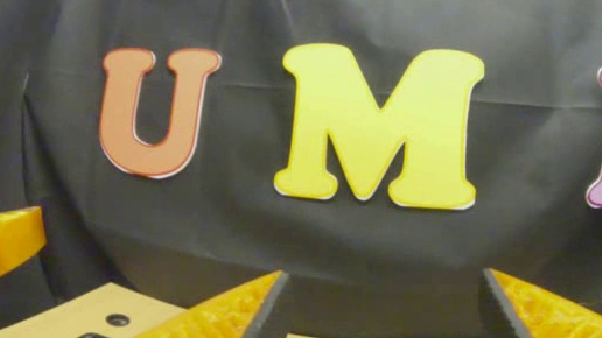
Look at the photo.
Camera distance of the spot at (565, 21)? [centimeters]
52.9

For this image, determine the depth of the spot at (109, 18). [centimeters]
70.8

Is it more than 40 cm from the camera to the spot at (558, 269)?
yes

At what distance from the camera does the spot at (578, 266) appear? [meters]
0.552

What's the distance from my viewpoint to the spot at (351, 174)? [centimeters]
64.2

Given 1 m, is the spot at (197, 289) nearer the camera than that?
yes

